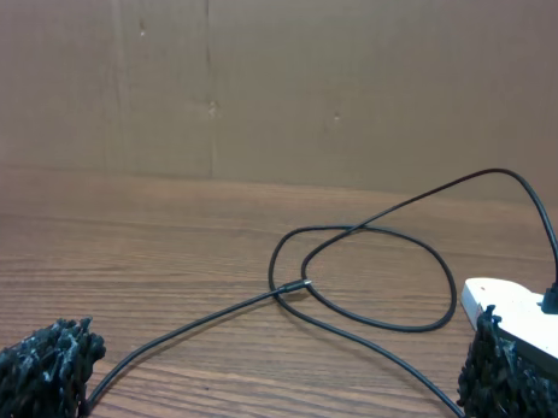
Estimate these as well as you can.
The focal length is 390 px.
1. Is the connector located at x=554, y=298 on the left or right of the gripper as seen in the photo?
right
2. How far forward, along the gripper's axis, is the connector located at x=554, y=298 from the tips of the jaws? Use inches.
6.2
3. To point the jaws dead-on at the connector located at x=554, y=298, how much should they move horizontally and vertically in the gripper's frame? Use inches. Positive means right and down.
7.8, 4.4
